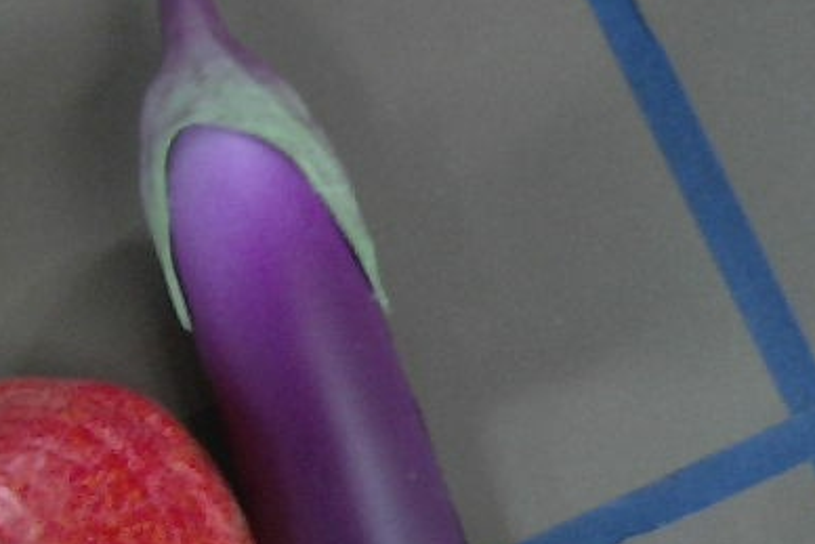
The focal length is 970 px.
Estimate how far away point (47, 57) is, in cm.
21.2
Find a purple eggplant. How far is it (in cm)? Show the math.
Position in the image: (265, 246)
Edges: (224, 414), (397, 364)
Apparent size = sqrt((397 - 224)^2 + (414 - 364)^2) = 180 px
Actual size: about 3.4 cm
Distance from the camera = focal length * actual size / apparent size = 970 * 3.4 / 180 = 18.3 cm
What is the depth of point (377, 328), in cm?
18.4
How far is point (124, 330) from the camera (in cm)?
21.2
